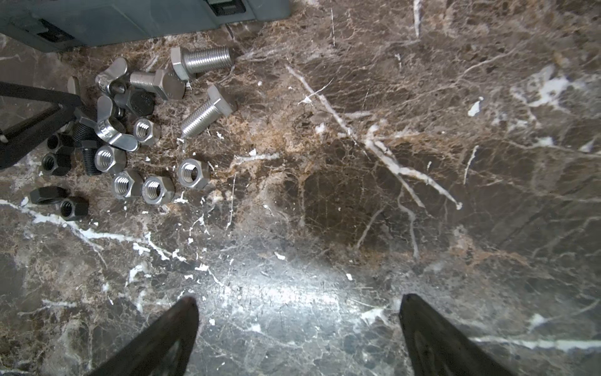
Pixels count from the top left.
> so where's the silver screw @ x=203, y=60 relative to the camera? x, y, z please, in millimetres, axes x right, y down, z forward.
(-84, -103, 185)
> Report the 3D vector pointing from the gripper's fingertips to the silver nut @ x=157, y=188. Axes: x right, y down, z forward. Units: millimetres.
(-137, -49, 109)
